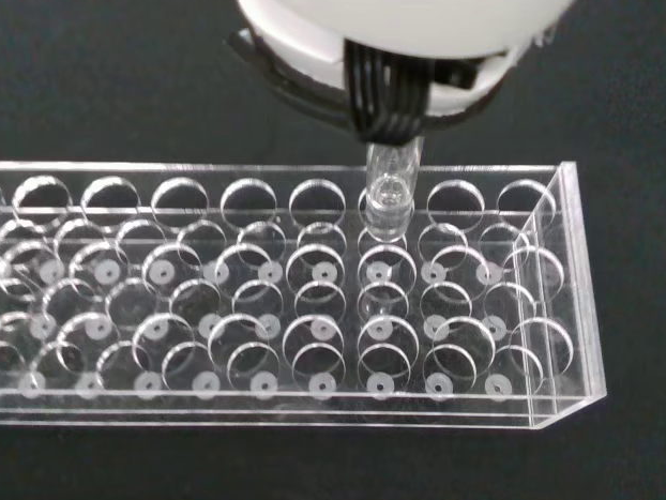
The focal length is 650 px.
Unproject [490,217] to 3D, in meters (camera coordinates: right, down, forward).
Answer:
(0.071, -0.014, 0.293)

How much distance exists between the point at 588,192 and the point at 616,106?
5.0 centimetres

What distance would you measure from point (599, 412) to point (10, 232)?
0.861 feet

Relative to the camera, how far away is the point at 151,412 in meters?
0.266

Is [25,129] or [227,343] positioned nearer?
[227,343]

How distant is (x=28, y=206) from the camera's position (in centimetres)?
30.0

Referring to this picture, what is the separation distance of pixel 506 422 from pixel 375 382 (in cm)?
5.4

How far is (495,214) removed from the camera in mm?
294

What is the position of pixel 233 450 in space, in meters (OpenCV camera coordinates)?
(-0.039, 0.080, 0.261)

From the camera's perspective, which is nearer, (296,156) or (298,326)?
(298,326)

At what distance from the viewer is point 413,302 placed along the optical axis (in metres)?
0.279

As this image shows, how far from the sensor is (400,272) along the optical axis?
284 millimetres

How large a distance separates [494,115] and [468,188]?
0.143ft

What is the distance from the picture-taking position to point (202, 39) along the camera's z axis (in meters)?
0.337

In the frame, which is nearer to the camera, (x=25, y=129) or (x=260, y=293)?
(x=260, y=293)

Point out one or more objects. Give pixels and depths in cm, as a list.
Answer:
- tube (389, 199): 21.0 cm

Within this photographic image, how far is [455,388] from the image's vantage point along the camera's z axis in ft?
0.874

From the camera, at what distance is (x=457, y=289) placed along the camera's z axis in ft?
0.921
